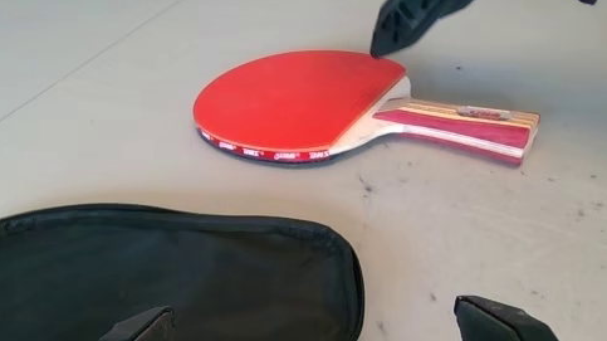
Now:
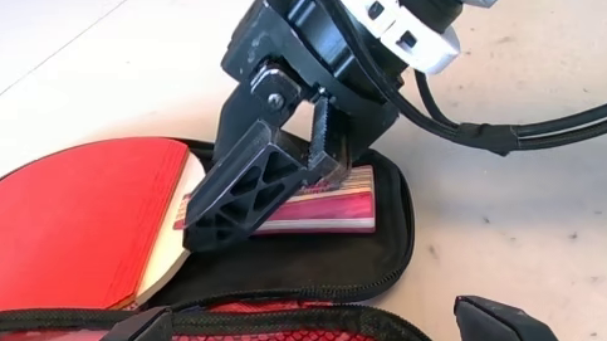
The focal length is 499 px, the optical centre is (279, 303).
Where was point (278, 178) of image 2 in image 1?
moved
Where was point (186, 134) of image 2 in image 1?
[146, 201]
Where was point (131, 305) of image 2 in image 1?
out of view
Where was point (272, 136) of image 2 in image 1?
moved
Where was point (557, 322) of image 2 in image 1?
out of view
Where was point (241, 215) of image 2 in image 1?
moved
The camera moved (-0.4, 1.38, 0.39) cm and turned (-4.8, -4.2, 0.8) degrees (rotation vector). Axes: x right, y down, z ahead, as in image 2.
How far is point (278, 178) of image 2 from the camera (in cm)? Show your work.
In image 1: it moved, so can't triangulate
Depth by eye ≈ 18.5 cm
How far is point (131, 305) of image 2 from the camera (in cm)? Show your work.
In image 1: out of view, so can't triangulate
Depth by eye ≈ 19.9 cm
